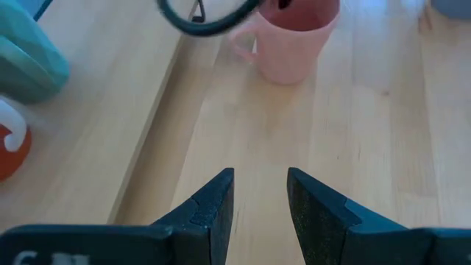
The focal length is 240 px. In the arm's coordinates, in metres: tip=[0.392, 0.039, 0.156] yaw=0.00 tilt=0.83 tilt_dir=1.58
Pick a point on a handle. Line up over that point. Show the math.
Handle: at (12, 121)
Where the gripper would land: (250, 222)
Offset right in the picture: about -0.183 m
Offset up in the picture: about 0.059 m
Picture right, in the arm's axes = (cos(yaw), sin(yaw)) = (cos(0.00), sin(0.00)) = (1.000, 0.000)
Picture up, in the arm's axes = (-sin(yaw), cos(yaw)) = (0.000, 1.000)
Move = offset right * picture right + offset up * picture up = -0.183 * (1.000, 0.000) + 0.059 * (0.000, 1.000) = (-0.183, 0.059) m
Goal = tip + move = (0.392, 0.039) + (-0.183, 0.059) = (0.209, 0.098) m
Length of the move = sqrt((-0.183)^2 + 0.059^2) = 0.192 m
Lined up to begin with (within 0.02 m)? 0.192 >= 0.02, so no
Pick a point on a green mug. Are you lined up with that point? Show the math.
Green mug: at (33, 63)
Where the gripper would land: (250, 222)
Offset right in the picture: about -0.190 m
Offset up in the picture: about 0.118 m
Picture right, in the arm's axes = (cos(yaw), sin(yaw)) = (cos(0.00), sin(0.00)) = (1.000, 0.000)
Picture up, in the arm's axes = (-sin(yaw), cos(yaw)) = (0.000, 1.000)
Move = offset right * picture right + offset up * picture up = -0.190 * (1.000, 0.000) + 0.118 * (0.000, 1.000) = (-0.190, 0.118) m
Goal = tip + move = (0.392, 0.039) + (-0.190, 0.118) = (0.202, 0.157) m
Length of the move = sqrt((-0.190)^2 + 0.118^2) = 0.224 m
Lined up (within 0.02 m)? 0.224 >= 0.02, so no
